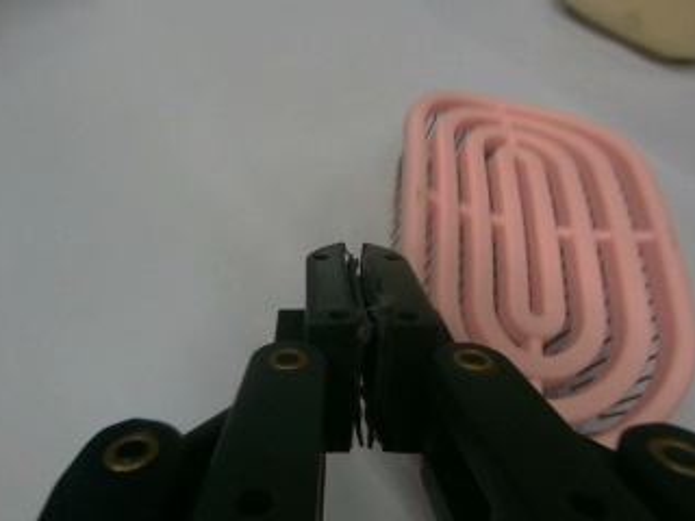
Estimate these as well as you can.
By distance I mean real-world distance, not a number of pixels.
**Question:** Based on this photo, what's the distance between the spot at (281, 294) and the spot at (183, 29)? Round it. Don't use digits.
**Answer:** Six inches.

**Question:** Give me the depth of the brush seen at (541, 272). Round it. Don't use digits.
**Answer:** Five inches.

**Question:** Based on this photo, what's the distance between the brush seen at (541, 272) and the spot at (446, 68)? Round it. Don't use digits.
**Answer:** Five inches.

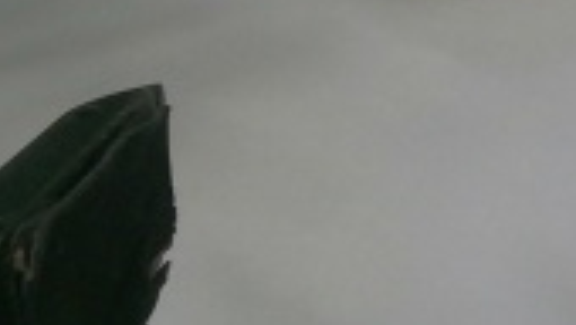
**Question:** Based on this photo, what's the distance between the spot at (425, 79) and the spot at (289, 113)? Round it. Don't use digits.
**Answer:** Two inches.

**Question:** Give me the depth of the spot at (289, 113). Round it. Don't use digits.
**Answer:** Ten inches.

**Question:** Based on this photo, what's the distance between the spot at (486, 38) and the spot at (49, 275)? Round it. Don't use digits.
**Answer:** Nine inches.

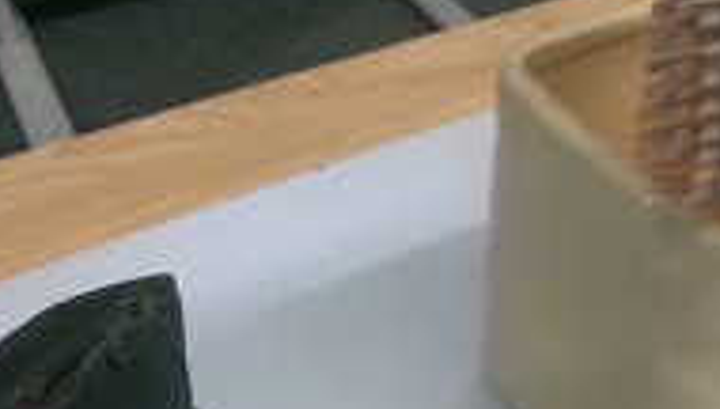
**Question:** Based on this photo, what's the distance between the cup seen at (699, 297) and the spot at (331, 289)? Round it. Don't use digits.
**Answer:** Six inches.

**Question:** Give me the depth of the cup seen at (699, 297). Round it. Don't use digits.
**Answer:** Six inches.

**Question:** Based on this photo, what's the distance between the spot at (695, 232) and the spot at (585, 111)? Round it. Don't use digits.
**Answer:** Three inches.

